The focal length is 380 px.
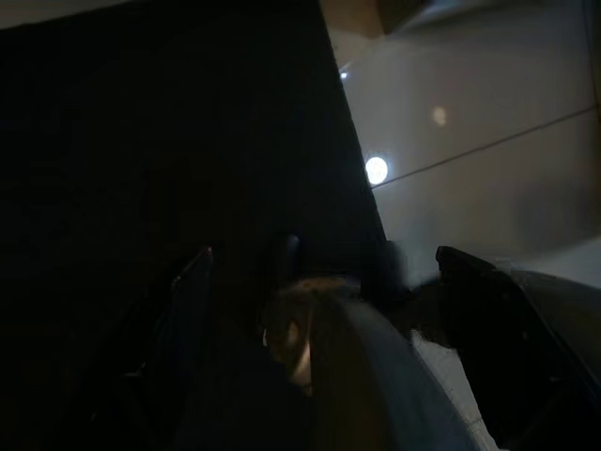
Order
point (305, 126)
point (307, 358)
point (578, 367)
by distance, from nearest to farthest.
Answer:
1. point (578, 367)
2. point (307, 358)
3. point (305, 126)

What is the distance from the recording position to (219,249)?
67.2 cm

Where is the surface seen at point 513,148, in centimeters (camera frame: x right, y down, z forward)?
(43.0, -15.6, 75.5)

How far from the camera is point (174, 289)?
80mm

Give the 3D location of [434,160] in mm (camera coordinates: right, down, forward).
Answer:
(257, -126, 720)

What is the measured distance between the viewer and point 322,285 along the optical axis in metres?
0.36

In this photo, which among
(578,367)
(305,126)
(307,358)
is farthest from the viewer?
(305,126)

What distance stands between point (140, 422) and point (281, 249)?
58.7 centimetres

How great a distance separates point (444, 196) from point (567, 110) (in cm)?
32.1

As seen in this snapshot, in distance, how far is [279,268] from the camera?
62.2 centimetres

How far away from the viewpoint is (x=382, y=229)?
71.9cm

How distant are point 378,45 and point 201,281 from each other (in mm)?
684

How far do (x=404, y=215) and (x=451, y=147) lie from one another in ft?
0.52

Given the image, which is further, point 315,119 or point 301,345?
point 315,119

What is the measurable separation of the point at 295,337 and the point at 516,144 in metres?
0.66

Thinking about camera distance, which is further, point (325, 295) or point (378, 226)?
point (378, 226)

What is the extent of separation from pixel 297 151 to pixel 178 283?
609mm

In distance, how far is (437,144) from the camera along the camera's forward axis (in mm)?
715

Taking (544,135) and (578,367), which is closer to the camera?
(578,367)

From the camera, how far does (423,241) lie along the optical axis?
742 mm

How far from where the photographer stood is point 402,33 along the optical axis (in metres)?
0.67

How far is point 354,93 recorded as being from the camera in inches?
26.61

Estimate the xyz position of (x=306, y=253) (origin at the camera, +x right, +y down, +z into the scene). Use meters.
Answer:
(0.011, 0.050, 0.695)
